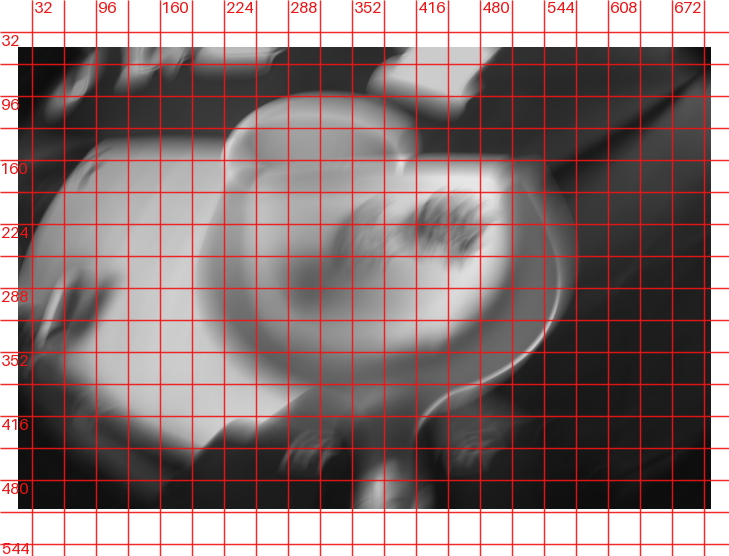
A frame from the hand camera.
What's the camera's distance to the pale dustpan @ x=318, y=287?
168 millimetres.
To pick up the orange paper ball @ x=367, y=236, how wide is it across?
33 millimetres.
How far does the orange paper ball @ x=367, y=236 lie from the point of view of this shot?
164 millimetres.
